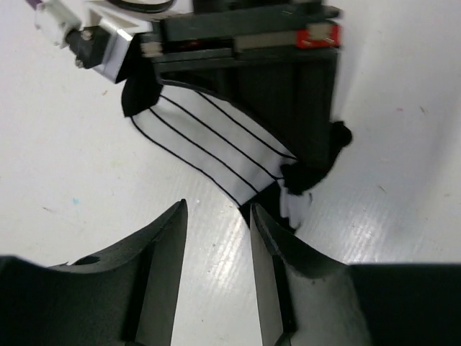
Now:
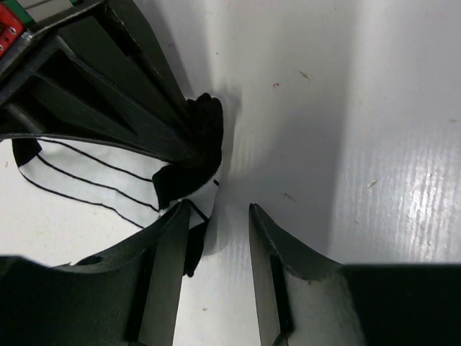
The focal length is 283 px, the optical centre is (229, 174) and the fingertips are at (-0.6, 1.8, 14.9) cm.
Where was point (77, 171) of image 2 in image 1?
[192, 136]
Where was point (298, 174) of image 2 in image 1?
[395, 175]
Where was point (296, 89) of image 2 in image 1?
[413, 118]
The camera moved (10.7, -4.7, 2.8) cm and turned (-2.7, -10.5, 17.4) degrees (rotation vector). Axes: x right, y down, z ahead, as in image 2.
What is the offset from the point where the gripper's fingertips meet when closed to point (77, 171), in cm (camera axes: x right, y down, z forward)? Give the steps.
Match in image 1: (192, 136)
Lens distortion: small
Without the rotation = (192, 136) rotated by (2.7, 10.5, -17.4) degrees = (232, 128)
Disparity in x = 232 - 77 = 155 px
Pixels from centre = 232 - 229 = 3 px
Depth = (focal length * move right - pixels from centre * move ahead) / disparity = (283 * 10.7 - 3 * 2.8) / 155 = (3028.1 - 8.4) / 155 = 3019.7 / 155 = 19.5 cm
Right of the camera: about -10.6 cm
Down from the camera: about -0.3 cm
Offset = (right, down, depth) - fingertips = (-10.6, -0.3, 19.5) - (-0.6, 1.8, 14.9) = (-10.0, -2.1, 4.6) cm
Between the fingers? no
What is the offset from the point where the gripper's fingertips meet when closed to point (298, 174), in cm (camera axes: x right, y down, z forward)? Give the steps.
Match in image 1: (395, 175)
Lens distortion: small
Without the rotation = (395, 175) rotated by (2.7, 10.5, -17.4) degrees = (464, 96)
Disparity in x = 464 - 298 = 166 px
Pixels from centre = 464 - 229 = 235 px
Depth = (focal length * move right - pixels from centre * move ahead) / disparity = (283 * 10.7 - 235 * 2.8) / 166 = (3028.1 - 658) / 166 = 2370.1 / 166 = 14.3 cm
Right of the camera = (x - centre x) * depth / focal length = (298 - 229) * 14.3 / 283 = 3.5 cm
Down from the camera = (y - centre y) * depth / focal length = (174 - 174) * 14.3 / 283 = 0.0 cm
Offset = (right, down, depth) - fingertips = (3.5, 0.0, 14.3) - (-0.6, 1.8, 14.9) = (4.1, -1.8, -0.6) cm
Between the fingers? maybe
